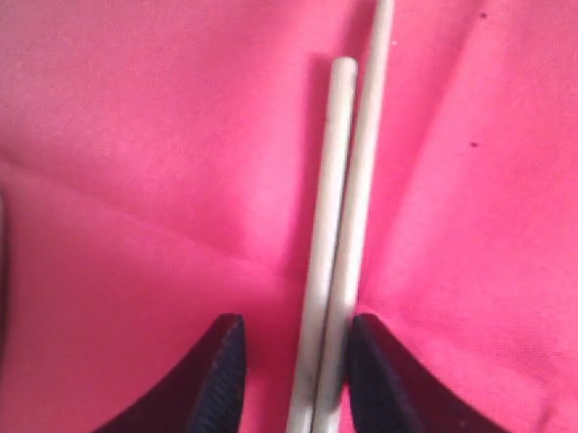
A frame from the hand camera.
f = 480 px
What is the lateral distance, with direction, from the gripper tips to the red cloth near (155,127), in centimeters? Left: 3.9cm
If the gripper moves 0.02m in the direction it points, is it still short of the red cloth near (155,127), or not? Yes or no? Yes
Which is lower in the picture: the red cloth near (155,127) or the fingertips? The fingertips
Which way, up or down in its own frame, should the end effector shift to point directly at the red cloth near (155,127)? Up
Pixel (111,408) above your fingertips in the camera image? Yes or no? No
